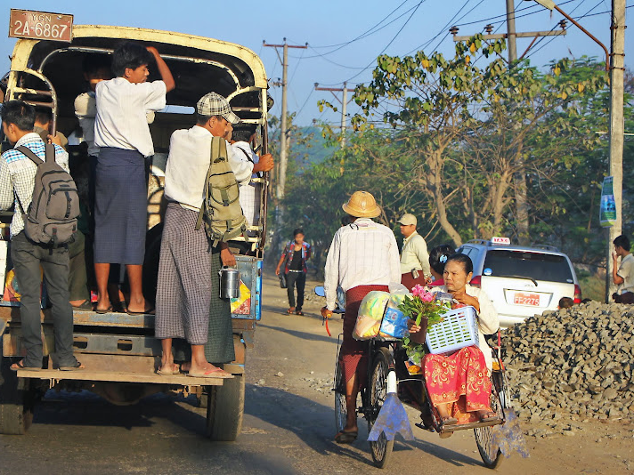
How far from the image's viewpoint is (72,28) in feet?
21.9

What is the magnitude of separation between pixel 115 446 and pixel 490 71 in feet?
45.5

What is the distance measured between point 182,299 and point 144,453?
3.72ft

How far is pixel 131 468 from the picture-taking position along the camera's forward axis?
5.61 metres

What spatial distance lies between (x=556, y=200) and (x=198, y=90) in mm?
13896

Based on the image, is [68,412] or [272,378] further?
[272,378]

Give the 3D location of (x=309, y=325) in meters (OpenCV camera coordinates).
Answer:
(-0.14, 1.67, 16.42)

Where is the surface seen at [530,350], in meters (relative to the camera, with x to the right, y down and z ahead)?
(2.52, 1.33, 10.22)

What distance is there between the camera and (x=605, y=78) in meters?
18.3

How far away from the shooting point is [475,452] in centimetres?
681

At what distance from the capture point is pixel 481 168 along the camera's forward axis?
20.2 m

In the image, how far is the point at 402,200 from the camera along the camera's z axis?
85.8 feet

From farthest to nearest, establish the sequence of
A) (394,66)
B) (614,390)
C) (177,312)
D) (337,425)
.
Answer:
(394,66), (614,390), (337,425), (177,312)

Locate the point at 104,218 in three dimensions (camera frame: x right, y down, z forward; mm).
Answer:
(-1518, -137, 6156)

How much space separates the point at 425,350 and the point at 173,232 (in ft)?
6.30

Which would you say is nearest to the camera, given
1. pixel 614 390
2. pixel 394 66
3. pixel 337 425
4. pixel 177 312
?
pixel 177 312

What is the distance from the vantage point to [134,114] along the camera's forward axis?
6228 mm

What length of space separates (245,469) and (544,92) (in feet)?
50.0

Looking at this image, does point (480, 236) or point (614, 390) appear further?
point (480, 236)

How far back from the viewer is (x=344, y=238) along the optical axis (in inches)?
269

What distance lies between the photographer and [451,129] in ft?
62.8

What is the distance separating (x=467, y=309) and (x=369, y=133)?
52.5 feet

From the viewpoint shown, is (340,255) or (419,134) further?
(419,134)
